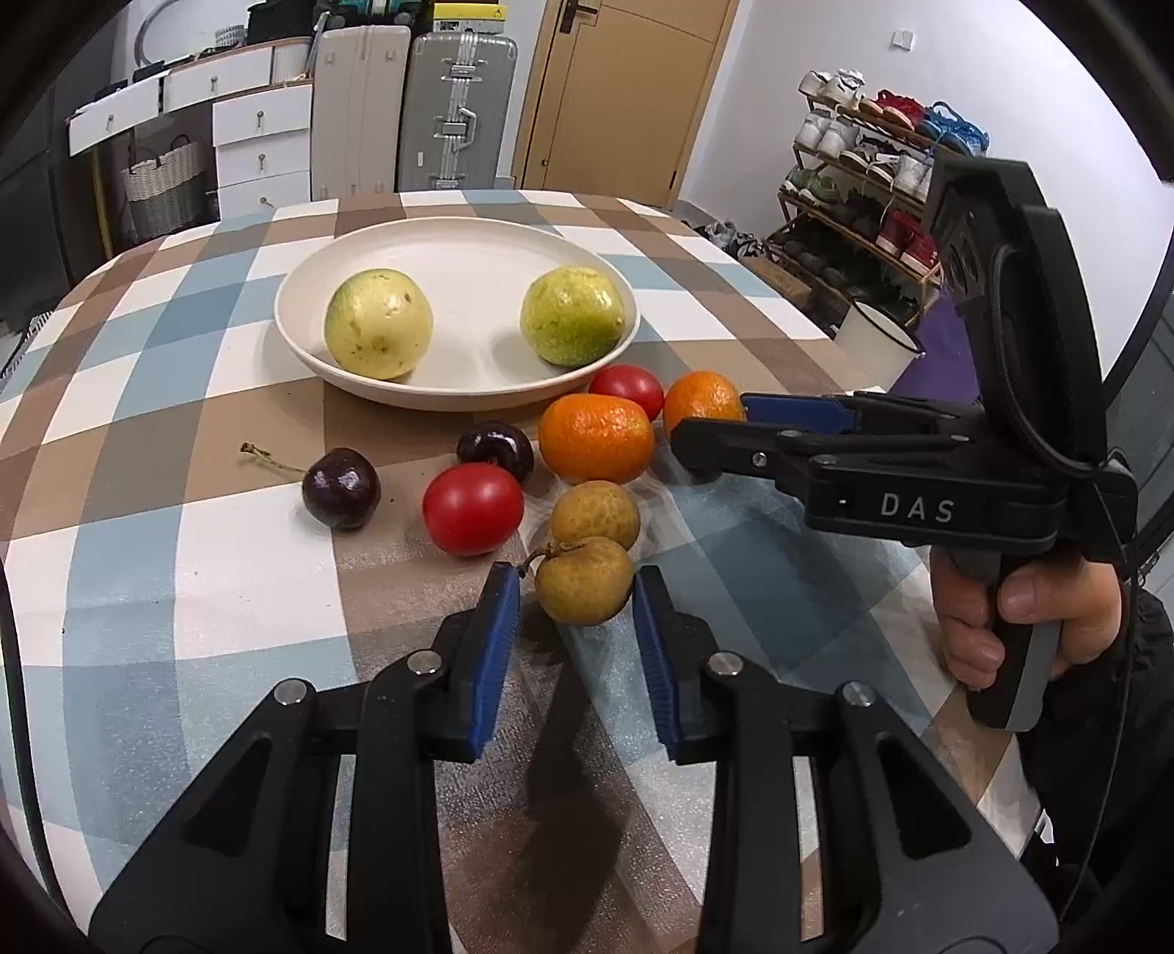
> How wide must the gripper open to fit around the green round fruit located at (572, 315)?
About 0.056 m.
> whats closer to the camera the yellow round fruit located at (378, 323) or the stemmed brown fruit located at (583, 580)
The stemmed brown fruit.
> How long would a straight line from the shoe rack located at (866, 198) to the green round fruit located at (572, 315) be?
About 1.801 m.
> As seen in the photo, which lies farther from the camera: the wooden door located at (624, 95) or the plate located at (455, 396)?
The wooden door.
> The red tomato located at (473, 509) and the green round fruit located at (572, 315): which one is nearer to the camera?
The red tomato.
